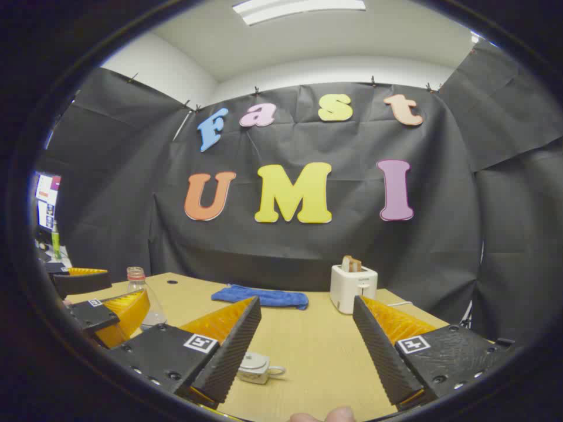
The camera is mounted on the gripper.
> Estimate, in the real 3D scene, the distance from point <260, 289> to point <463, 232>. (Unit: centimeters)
It's about 96.7 cm.
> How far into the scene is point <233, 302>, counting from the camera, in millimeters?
Somewhere near 593 mm.
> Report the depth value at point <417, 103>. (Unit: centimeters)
Around 71.6 cm.
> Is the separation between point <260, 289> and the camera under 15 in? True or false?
False.
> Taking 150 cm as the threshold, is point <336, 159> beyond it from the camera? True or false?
False.
